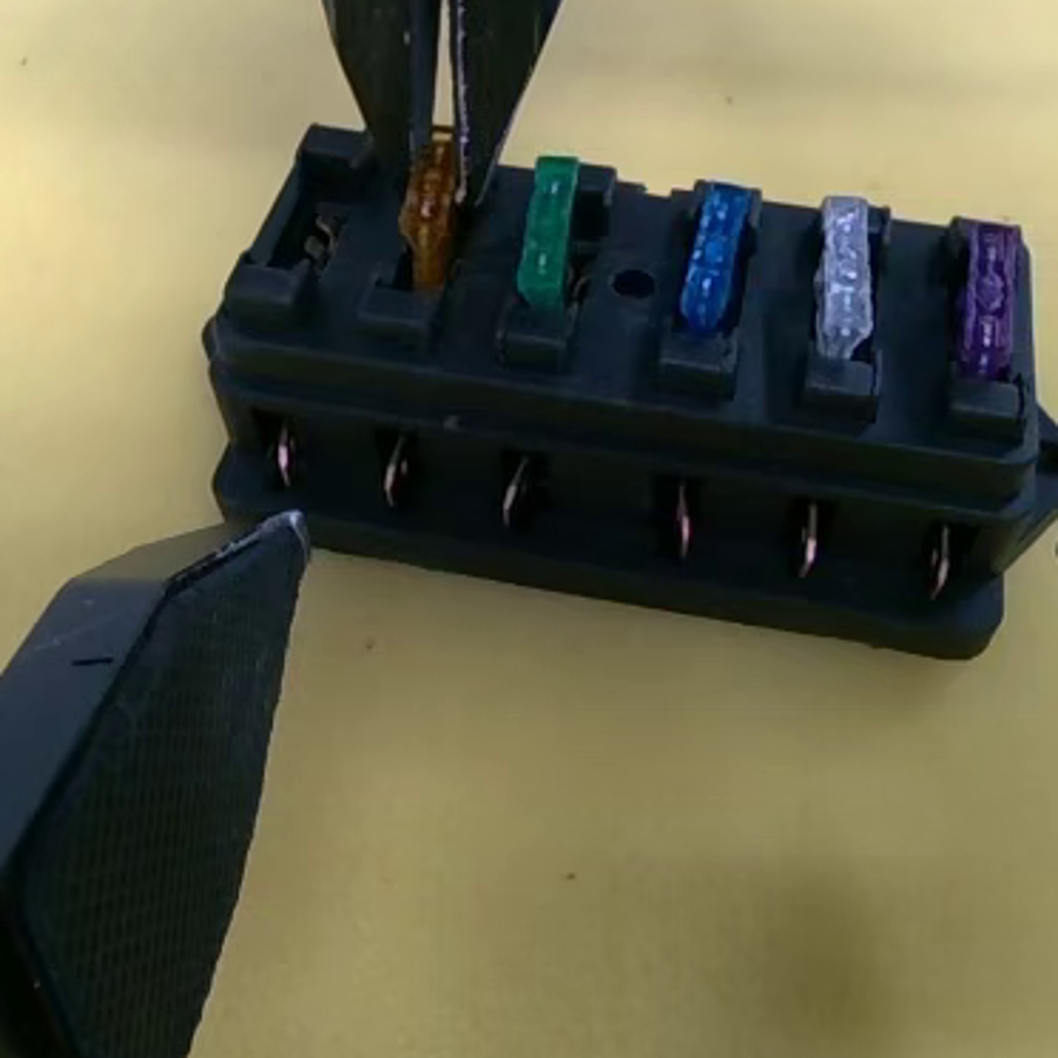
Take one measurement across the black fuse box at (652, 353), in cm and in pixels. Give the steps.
Physical span ~ 4.9 cm
Edges: (610, 599), (680, 193)
Apparent span = sqrt((680 - 610)**2 + (599 - 193)**2) = 412 px
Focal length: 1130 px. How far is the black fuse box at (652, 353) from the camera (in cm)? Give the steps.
Distance = focal length * physical span / apparent span = 1130 * 4.9 / 412 = 13.4 cm
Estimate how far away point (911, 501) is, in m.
0.120
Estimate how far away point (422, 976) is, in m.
0.109
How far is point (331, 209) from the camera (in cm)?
13.3
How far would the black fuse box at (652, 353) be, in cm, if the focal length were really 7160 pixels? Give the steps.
Distance = focal length * physical span / apparent span = 7160 * 4.9 / 412 = 85.2 cm
